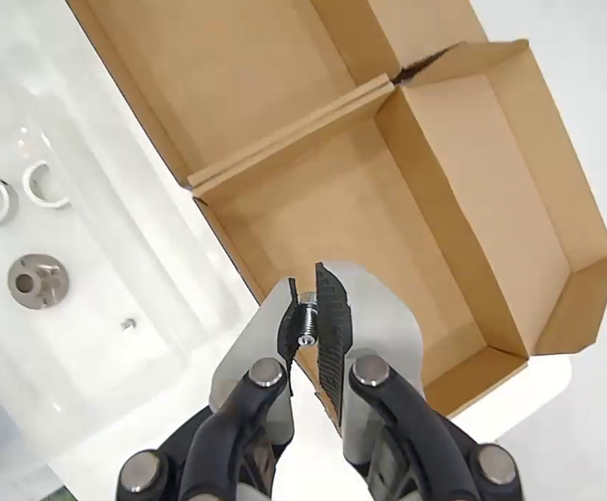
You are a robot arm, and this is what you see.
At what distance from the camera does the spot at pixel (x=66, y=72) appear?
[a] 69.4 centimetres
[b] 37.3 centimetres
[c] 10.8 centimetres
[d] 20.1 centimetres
[b] 37.3 centimetres
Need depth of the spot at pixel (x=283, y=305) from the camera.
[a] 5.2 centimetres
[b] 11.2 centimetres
[b] 11.2 centimetres
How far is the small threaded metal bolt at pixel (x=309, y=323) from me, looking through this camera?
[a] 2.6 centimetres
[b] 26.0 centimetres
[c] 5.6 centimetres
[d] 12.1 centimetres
[d] 12.1 centimetres
